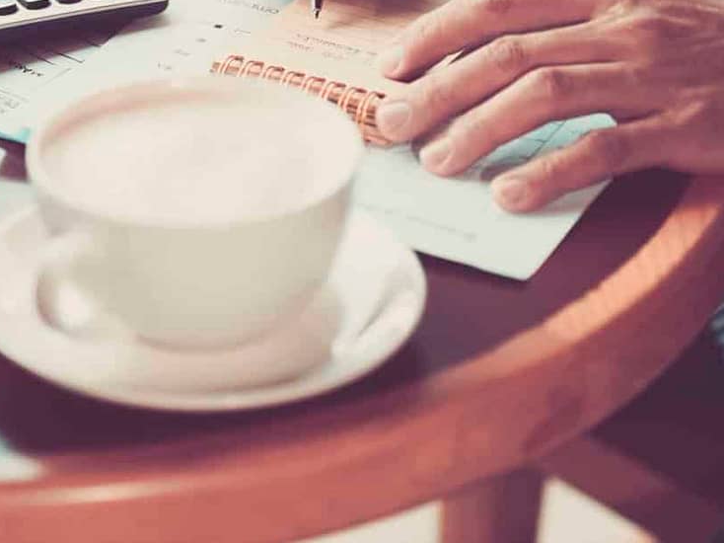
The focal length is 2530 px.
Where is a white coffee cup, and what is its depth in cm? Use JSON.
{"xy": [191, 206], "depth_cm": 78.9}
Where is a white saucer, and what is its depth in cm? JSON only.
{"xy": [198, 376], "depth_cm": 80.5}
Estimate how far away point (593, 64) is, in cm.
93.6
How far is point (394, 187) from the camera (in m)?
0.915
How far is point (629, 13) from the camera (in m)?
0.957
